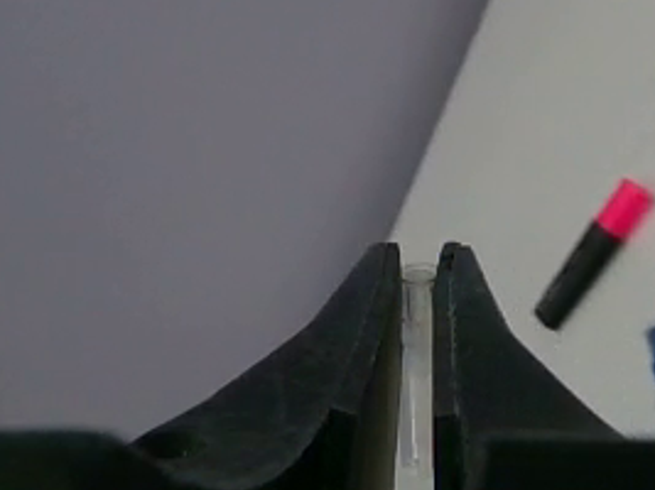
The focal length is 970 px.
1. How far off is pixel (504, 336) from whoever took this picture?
~10.5 centimetres
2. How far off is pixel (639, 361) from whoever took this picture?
~52.1 centimetres
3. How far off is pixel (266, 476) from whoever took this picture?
~6.4 centimetres
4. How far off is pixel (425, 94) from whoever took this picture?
~94.6 centimetres
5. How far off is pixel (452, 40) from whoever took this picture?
~96.3 centimetres
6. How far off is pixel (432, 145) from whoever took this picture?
~88.6 centimetres
